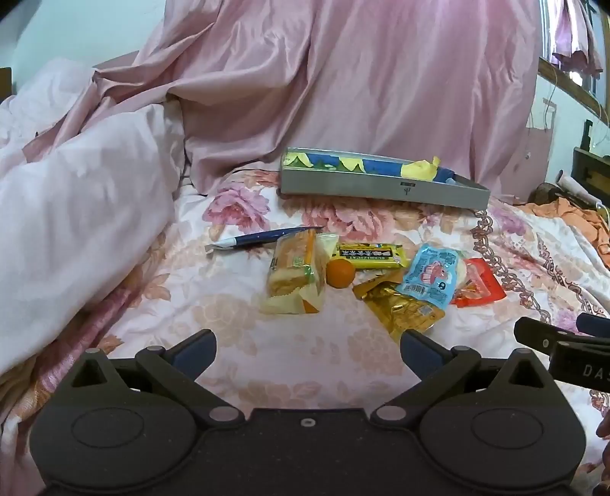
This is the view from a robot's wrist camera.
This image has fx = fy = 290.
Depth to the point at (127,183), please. 26.0 centimetres
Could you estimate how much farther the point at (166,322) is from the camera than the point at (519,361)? 17.1 centimetres
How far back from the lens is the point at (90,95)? 31.0 centimetres
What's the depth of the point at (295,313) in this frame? 28.4 centimetres
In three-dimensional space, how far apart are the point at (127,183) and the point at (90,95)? 26.1 centimetres
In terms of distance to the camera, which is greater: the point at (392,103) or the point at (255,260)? The point at (392,103)
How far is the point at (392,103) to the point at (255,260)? 51.7 centimetres
